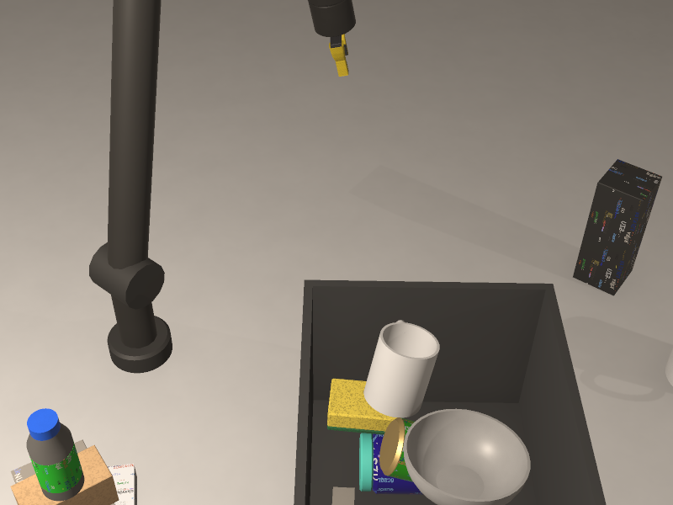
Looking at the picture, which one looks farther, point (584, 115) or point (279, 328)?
point (584, 115)

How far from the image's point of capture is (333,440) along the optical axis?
119.0 centimetres

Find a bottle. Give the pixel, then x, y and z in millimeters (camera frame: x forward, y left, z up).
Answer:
(54, 455), at (912, 282, -203)

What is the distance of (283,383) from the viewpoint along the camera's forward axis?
4.142 feet

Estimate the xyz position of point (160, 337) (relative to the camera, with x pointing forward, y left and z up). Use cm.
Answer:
(127.6, 24.6, -11.8)

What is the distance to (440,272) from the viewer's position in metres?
1.43

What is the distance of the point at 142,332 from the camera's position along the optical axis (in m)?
1.24

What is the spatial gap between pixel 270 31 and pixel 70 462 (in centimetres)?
126.4

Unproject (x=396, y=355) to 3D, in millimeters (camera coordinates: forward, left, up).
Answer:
(998, -66, -113)

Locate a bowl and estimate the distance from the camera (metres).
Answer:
(465, 459), 1.007 metres

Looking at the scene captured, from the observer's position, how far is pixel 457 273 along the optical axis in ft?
4.69

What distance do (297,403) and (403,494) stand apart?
0.675 feet

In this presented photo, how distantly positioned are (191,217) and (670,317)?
77.4 cm

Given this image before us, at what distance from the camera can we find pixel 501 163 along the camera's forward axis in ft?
5.39

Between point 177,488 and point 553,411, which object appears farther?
point 177,488

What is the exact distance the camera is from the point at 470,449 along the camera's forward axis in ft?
3.32

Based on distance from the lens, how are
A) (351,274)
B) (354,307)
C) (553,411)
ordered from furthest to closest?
1. (351,274)
2. (354,307)
3. (553,411)

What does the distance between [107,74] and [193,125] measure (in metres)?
0.26

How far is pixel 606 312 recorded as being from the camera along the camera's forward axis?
137.2 centimetres
